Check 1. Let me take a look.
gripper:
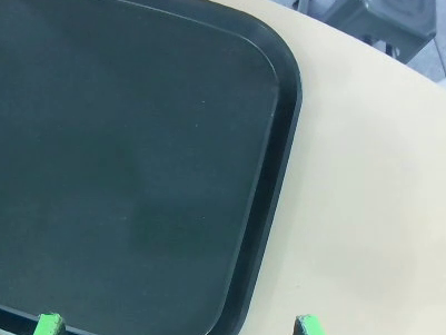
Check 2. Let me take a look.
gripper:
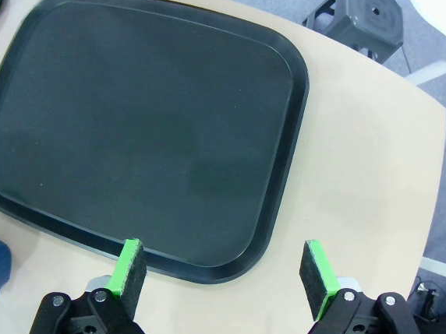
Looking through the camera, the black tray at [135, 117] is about 26.5 cm away.
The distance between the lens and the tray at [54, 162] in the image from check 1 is 25.6 cm.
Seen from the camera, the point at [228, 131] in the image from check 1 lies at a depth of 28.4 cm.
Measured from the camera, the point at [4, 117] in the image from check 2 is 24.8 cm away.
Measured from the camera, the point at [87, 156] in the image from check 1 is 26.1 cm away.
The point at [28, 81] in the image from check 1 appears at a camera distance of 25.9 cm.
